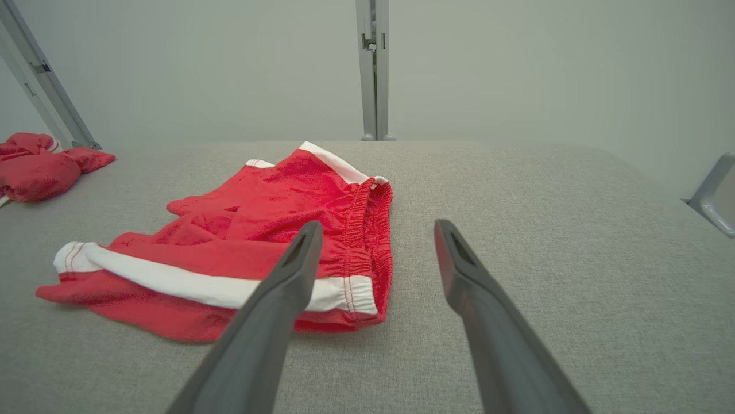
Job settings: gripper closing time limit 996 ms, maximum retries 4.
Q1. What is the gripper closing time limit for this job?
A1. The gripper closing time limit is 996 ms.

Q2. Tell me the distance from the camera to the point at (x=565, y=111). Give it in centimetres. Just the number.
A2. 76.8

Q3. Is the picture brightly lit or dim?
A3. It is brightly lit, with soft and fairly even light.

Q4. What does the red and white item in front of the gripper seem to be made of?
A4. It seems to be made of soft, slightly plush fabric with a gathered elastic edge.

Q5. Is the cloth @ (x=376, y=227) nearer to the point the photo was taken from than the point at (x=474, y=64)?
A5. yes

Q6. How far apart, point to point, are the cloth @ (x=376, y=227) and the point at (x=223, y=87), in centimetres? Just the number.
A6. 78.3

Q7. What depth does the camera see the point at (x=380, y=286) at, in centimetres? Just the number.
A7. 22.3

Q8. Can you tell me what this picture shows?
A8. Two gray gripper fingers reach over a gray surface where a crumpled red and white garment lies, with more red fabric at the left edge and pale panels behind.

